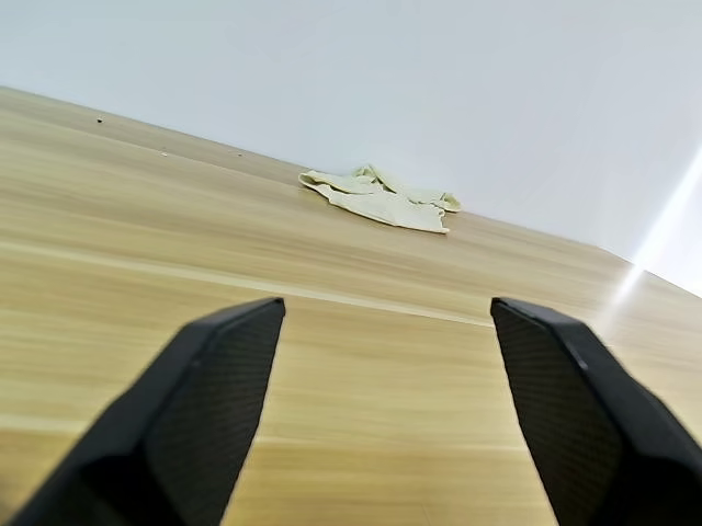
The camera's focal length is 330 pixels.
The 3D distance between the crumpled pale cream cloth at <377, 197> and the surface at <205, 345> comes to 0.526 metres.
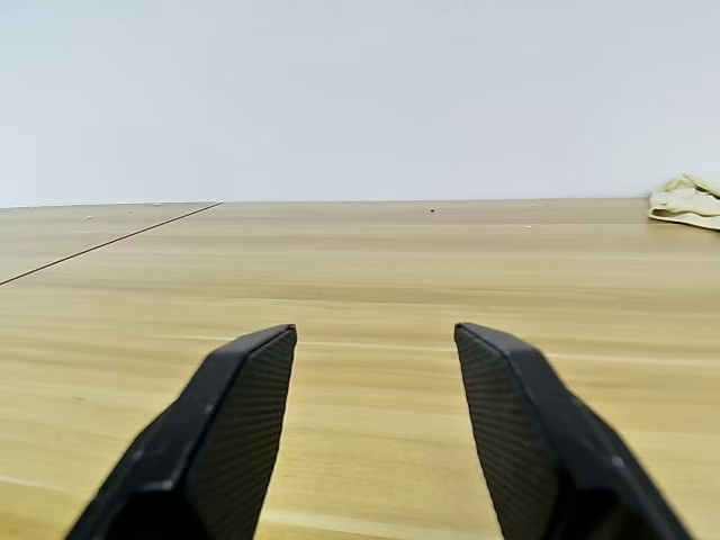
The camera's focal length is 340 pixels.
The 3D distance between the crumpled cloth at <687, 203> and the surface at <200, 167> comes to 0.781 metres.
